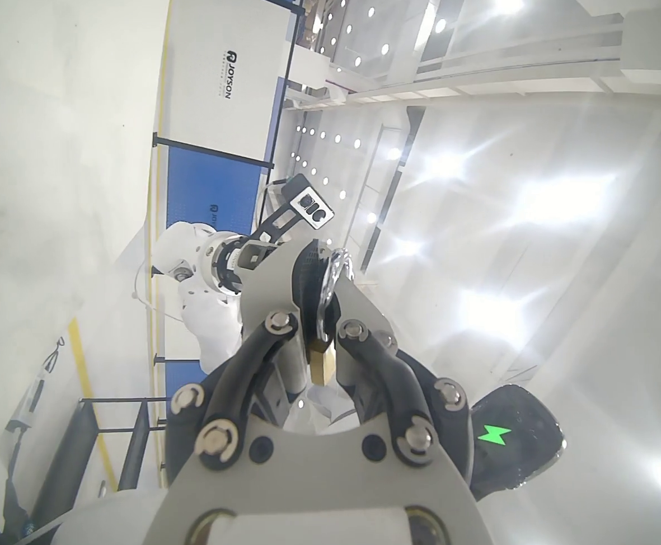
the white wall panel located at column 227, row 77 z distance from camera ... 240.9 centimetres.
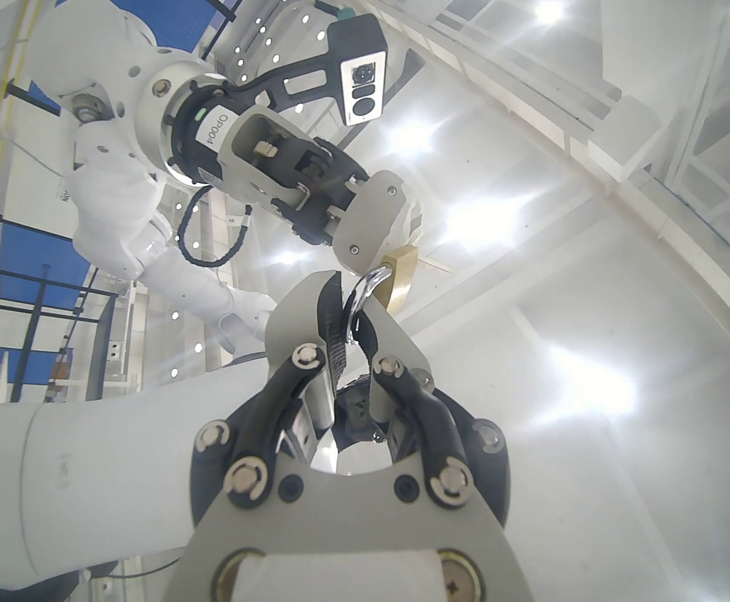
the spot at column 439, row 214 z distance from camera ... 709.3 centimetres.
